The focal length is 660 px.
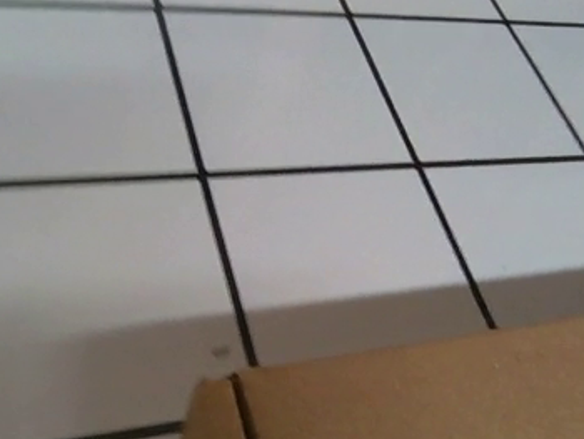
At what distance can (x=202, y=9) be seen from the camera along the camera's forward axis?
32.5 centimetres

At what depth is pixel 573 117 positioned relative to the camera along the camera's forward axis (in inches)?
14.08

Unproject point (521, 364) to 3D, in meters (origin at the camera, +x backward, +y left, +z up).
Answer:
(-0.188, -0.065, -0.041)

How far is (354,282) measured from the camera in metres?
0.254

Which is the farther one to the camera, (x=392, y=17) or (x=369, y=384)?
(x=392, y=17)

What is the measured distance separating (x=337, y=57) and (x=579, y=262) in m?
0.147

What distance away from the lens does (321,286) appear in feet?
0.816

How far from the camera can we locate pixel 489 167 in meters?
0.315

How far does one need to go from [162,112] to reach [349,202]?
3.40 inches

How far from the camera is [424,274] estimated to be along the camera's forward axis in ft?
0.874

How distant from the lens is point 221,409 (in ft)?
0.511

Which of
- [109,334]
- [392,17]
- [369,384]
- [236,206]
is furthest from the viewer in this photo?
[392,17]

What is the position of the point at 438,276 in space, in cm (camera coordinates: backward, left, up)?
(-26.8, -5.8, -2.3)

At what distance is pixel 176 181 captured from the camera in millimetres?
259

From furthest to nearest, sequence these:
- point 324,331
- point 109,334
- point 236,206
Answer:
1. point 236,206
2. point 324,331
3. point 109,334

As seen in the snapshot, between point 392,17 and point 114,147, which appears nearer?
point 114,147

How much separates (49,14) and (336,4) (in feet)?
0.477

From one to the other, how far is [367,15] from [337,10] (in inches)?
0.65

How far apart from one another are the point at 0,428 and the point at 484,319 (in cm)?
18.0

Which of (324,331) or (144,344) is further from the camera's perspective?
(324,331)

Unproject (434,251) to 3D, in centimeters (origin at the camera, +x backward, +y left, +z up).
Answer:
(-27.5, -5.8, -1.3)

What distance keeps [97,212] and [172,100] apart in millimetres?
68

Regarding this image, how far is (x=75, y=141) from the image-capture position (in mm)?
257
